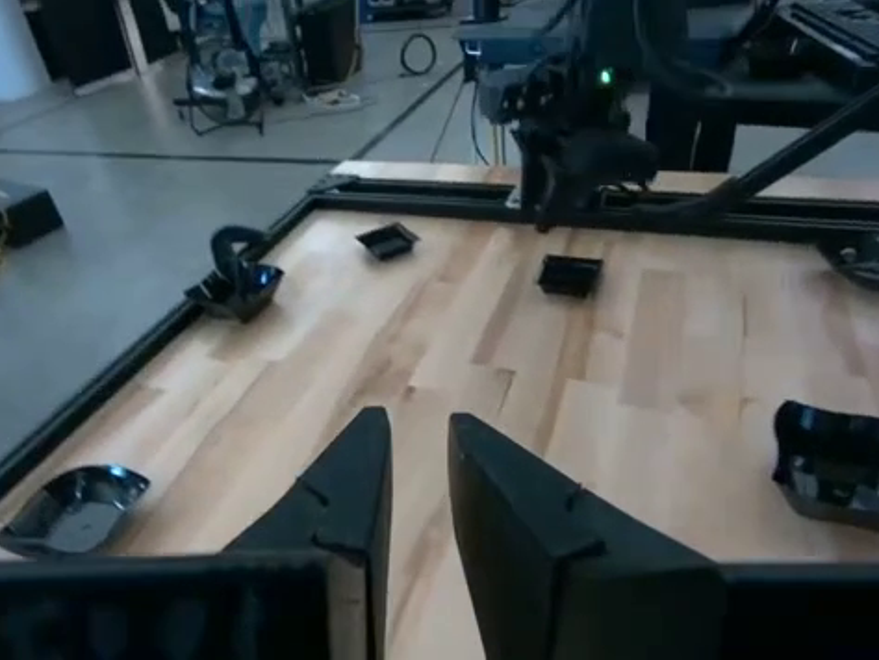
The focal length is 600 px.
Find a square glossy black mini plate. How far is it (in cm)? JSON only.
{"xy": [390, 241], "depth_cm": 74.2}
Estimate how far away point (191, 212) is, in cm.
310.4
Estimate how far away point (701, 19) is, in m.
0.913
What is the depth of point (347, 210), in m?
0.854
